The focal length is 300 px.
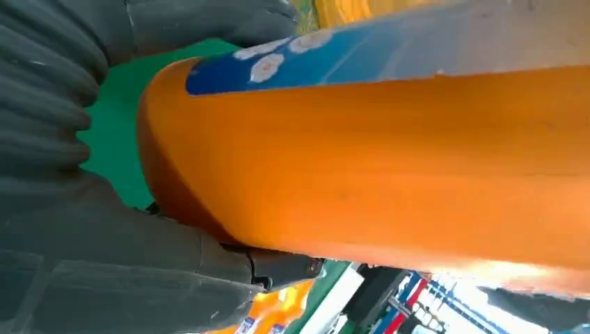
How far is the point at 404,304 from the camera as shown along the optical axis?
90.15 inches

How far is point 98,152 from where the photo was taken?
0.725 ft

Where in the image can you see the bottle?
[389, 159]

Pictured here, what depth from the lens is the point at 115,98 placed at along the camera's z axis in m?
0.21

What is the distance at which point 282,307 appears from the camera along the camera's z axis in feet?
1.52

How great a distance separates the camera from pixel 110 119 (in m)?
0.22
